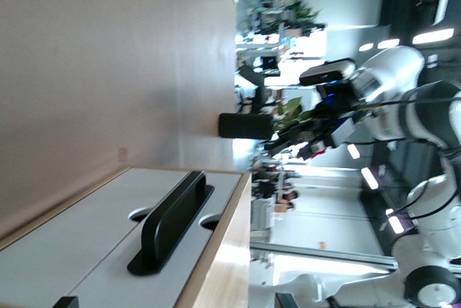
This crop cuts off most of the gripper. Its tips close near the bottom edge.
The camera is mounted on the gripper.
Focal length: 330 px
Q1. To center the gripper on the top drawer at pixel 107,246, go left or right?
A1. Left.

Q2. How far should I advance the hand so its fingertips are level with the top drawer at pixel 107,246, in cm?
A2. 14.6 centimeters.

